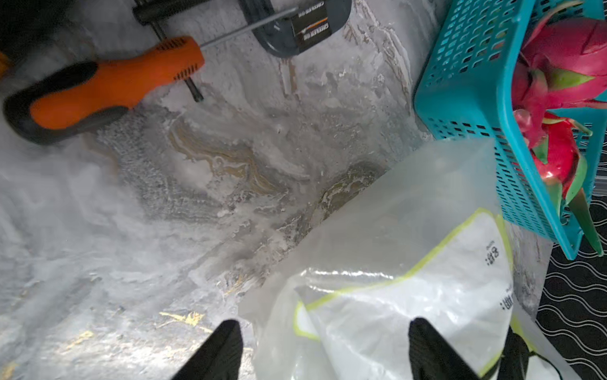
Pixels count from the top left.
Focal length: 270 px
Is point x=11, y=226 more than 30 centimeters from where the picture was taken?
No
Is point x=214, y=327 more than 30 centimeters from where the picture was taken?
No
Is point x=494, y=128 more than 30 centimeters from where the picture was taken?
No
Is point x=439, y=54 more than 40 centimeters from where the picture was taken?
No
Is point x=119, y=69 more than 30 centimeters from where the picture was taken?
No
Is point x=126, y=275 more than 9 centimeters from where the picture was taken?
Yes
